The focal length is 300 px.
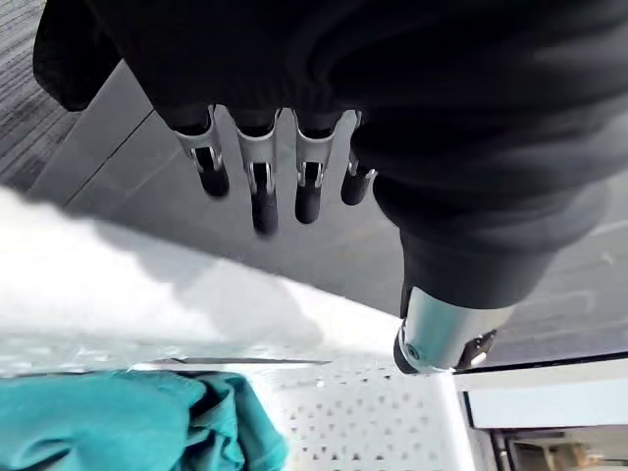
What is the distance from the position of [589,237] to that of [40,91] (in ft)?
2.983

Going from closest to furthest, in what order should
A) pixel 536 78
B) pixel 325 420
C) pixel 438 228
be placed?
pixel 536 78
pixel 438 228
pixel 325 420

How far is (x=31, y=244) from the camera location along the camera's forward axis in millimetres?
75

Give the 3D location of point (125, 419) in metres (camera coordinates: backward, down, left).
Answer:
(-0.121, 0.072, 0.081)

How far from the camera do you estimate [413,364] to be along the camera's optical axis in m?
0.114

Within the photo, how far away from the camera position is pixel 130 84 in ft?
0.667

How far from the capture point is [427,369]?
0.110 metres

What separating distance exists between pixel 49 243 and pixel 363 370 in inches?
7.86

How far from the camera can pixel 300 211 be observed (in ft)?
0.577

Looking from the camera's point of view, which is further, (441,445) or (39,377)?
(441,445)

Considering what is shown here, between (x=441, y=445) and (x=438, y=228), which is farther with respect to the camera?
(x=441, y=445)

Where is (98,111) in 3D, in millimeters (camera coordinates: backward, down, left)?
(-221, -100, 167)

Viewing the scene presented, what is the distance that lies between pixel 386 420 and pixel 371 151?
0.204 m

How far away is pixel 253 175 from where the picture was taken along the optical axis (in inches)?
5.87

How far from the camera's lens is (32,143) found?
53.4 centimetres

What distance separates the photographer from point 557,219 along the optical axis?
5.5 centimetres

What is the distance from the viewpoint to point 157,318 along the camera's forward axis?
9.6 cm

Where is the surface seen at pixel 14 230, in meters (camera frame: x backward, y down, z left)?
(-0.074, -0.004, 0.078)

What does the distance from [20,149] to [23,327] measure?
66.2 cm

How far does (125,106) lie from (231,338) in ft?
0.662

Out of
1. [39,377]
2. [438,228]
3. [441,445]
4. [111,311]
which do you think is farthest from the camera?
[441,445]

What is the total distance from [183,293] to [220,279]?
0.015 metres

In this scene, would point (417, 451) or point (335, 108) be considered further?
point (417, 451)
